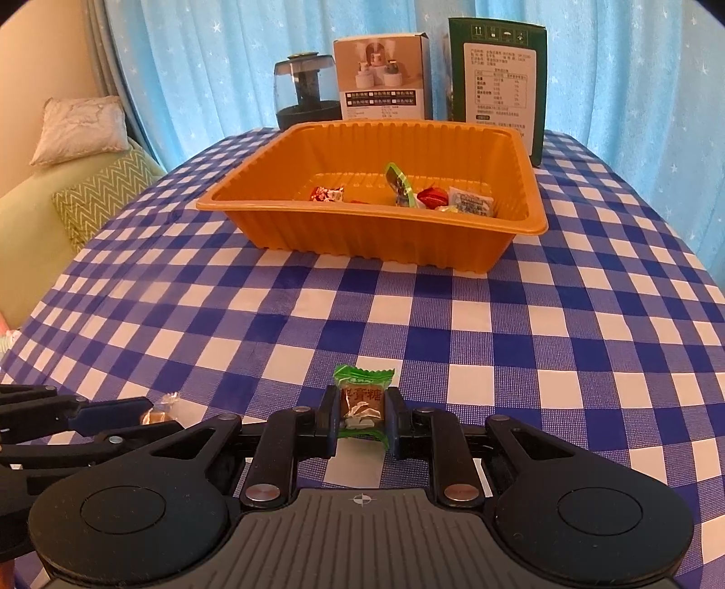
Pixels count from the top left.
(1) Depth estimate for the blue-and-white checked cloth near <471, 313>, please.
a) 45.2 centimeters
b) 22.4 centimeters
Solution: b
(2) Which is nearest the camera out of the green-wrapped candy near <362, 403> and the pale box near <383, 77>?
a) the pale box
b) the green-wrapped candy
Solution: b
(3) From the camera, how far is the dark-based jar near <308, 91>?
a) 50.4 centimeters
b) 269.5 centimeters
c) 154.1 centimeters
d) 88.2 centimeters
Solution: a
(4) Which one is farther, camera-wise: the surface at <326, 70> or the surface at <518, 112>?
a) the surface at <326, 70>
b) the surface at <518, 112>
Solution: a
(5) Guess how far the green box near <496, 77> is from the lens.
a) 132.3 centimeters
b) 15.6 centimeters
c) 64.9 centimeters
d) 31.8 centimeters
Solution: d
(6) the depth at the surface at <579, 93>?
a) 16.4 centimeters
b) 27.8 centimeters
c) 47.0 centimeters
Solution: c
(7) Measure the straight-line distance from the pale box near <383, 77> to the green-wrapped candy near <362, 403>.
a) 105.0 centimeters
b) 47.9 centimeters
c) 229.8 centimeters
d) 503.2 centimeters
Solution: b
